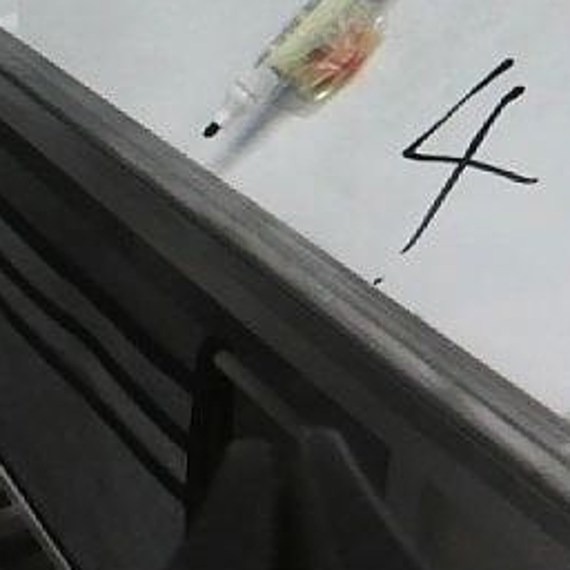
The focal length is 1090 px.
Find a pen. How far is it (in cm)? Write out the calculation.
Pixel: (330, 36)
Endpoints: (304, 5), (364, 59)
Apparent span = sqrt((364 - 304)**2 + (59 - 5)**2) = 81 px
Actual span ~ 3.2 cm
Depth = focal length * actual span / apparent span = 1090 * 3.2 / 81 = 43.1 cm
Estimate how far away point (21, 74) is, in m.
0.58
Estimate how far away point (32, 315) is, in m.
0.76
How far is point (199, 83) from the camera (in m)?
0.50
